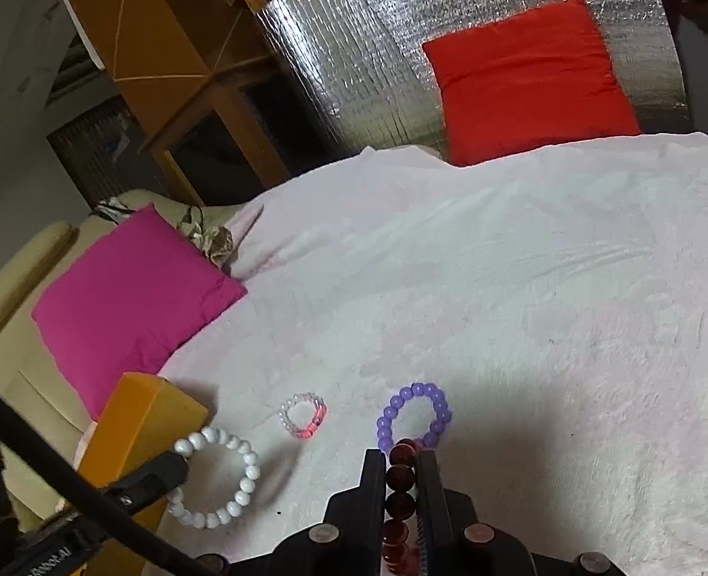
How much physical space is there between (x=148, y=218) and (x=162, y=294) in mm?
232

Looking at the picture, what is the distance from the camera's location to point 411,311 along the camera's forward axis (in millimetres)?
332

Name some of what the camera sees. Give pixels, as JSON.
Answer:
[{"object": "white bracelet", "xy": [217, 485]}]

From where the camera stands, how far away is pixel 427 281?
35.7 centimetres

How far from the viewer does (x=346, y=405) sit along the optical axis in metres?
0.285

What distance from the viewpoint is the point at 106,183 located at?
385.3 centimetres

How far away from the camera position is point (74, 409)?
584 mm

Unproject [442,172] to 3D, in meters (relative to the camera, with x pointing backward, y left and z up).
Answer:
(-0.593, -0.141, 0.196)

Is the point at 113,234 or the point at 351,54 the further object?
the point at 351,54

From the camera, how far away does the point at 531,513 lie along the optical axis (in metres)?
0.145

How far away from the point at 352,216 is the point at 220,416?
1.270ft

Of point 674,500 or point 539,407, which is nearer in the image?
point 674,500

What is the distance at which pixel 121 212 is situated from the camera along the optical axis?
96.9cm

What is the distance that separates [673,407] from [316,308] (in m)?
0.363

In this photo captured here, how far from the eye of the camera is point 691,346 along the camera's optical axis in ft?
0.524

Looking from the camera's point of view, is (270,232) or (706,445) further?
(270,232)

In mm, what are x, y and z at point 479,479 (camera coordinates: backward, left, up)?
(-177, -68, -103)
